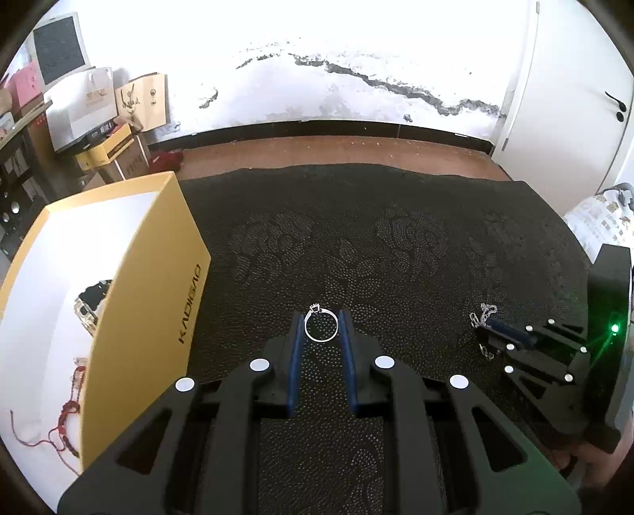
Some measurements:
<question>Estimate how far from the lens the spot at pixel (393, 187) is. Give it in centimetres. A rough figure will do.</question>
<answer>~32 centimetres.</answer>
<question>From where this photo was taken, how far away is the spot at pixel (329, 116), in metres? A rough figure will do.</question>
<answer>~1.29 metres.</answer>
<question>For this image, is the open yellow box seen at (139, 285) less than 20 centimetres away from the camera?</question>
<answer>Yes.</answer>
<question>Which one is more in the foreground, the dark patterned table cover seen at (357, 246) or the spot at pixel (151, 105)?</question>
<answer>The dark patterned table cover seen at (357, 246).</answer>
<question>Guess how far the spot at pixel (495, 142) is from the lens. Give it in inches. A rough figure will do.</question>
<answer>~52 inches.</answer>
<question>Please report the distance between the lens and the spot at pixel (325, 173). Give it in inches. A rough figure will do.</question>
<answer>~13 inches.</answer>
